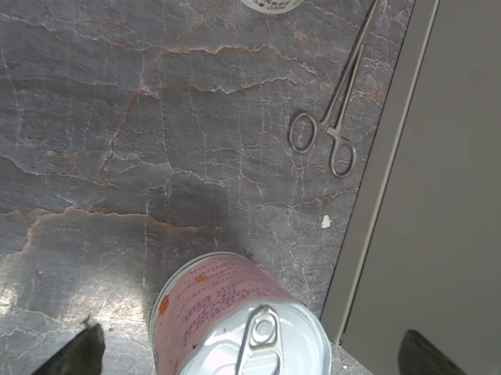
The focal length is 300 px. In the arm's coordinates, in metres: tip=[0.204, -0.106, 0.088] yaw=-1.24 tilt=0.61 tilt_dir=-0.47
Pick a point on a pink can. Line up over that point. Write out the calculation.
Pink can: pixel (242, 352)
Going straight down, the gripper lands at: (211, 300)
Gap right in the image ≈ 0.010 m
Gap up in the image ≈ -0.017 m
Image right, in the arm's axes = (cos(yaw), sin(yaw)) = (cos(-1.24), sin(-1.24)) = (0.325, -0.946)
Image up, in the arm's axes = (-sin(yaw), cos(yaw)) = (0.946, 0.325)
Move = gap right × image right + gap up × image up = 0.010 × (0.325, -0.946) + (-0.017) × (0.946, 0.325) = (-0.013, -0.015) m
Target = tip + move = (0.204, -0.106) + (-0.013, -0.015) = (0.191, -0.121) m
Length of the move = √((-0.013)² + (-0.015)²) = 0.01985 m
Lined up to begin with (within 0.02 m)? 0.01985 < 0.02, so yes
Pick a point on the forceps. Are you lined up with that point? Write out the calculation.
Forceps: pixel (332, 129)
Going straight down, the gripper lands at: (211, 300)
Gap right in the image ≈ 0.107 m
Gap up in the image ≈ 0.072 m
Image right, in the arm's axes = (cos(yaw), sin(yaw)) = (cos(-1.24), sin(-1.24)) = (0.325, -0.946)
Image up, in the arm's axes = (-sin(yaw), cos(yaw)) = (0.946, 0.325)
Move = gap right × image right + gap up × image up = 0.107 × (0.325, -0.946) + 0.072 × (0.946, 0.325) = (0.103, -0.078) m
Target = tip + move = (0.204, -0.106) + (0.103, -0.078) = (0.307, -0.184) m
Length of the move = √(0.103² + (-0.078)²) = 0.129 m
Lined up (within 0.02 m)? 0.129 ≥ 0.02, so no
